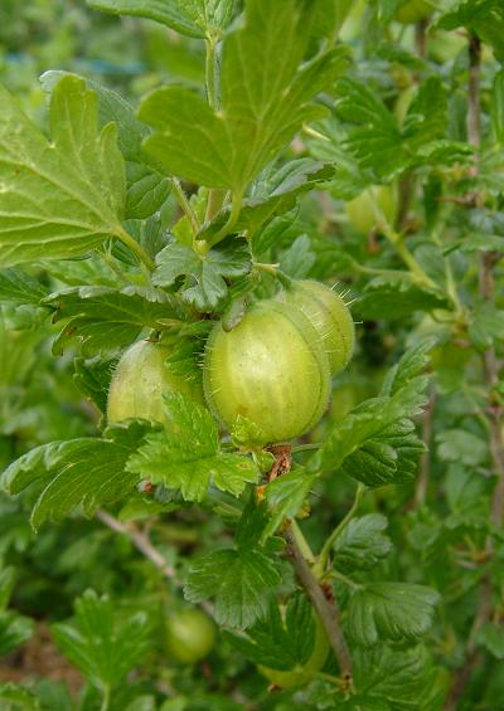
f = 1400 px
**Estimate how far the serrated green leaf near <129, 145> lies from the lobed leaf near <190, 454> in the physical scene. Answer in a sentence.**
The straight-line distance between the lobed leaf near <190, 454> and the serrated green leaf near <129, 145> is 5.1 cm.

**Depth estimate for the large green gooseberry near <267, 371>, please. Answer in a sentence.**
The depth of the large green gooseberry near <267, 371> is 21.2 cm.

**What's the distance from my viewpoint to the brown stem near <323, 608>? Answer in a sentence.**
The brown stem near <323, 608> has a depth from the camera of 25.5 cm.

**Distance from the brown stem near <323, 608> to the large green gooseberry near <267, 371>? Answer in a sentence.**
Going straight from the large green gooseberry near <267, 371> to the brown stem near <323, 608> covers 6.2 cm.

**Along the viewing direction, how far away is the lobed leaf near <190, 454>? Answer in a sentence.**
The range from the camera to the lobed leaf near <190, 454> is 20.8 cm.

